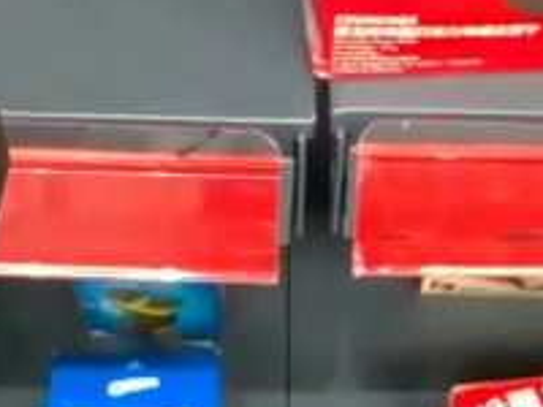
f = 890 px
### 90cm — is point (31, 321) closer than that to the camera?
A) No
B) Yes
B

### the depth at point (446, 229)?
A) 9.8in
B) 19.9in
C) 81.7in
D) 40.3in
A

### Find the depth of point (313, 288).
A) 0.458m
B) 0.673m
B

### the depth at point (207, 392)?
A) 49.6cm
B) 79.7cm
A

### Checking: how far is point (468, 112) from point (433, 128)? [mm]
11mm

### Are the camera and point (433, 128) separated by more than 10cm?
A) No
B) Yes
B

